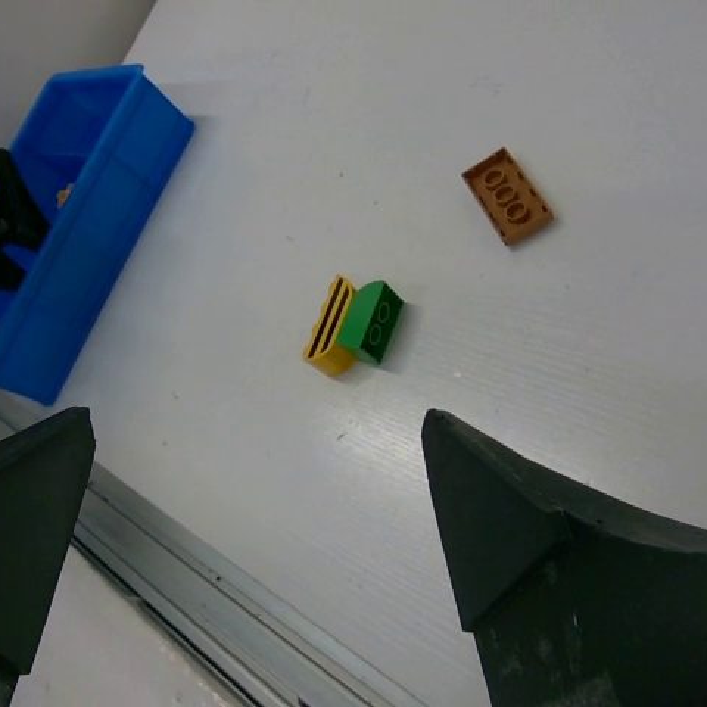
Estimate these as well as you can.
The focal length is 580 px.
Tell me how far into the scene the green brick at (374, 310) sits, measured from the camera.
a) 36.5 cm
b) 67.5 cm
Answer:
a)
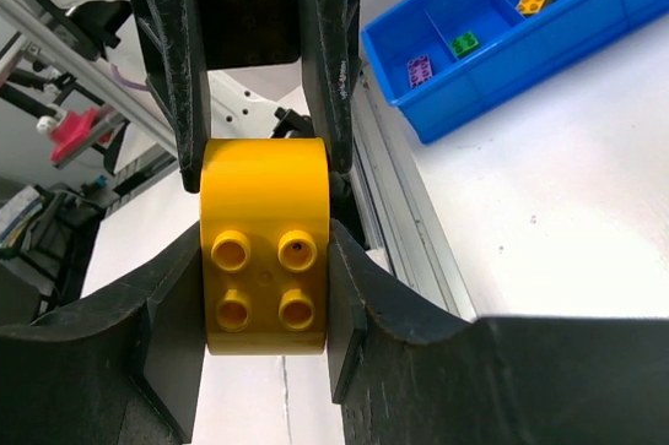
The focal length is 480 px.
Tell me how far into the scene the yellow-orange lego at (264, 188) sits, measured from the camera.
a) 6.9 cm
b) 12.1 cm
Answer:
b)
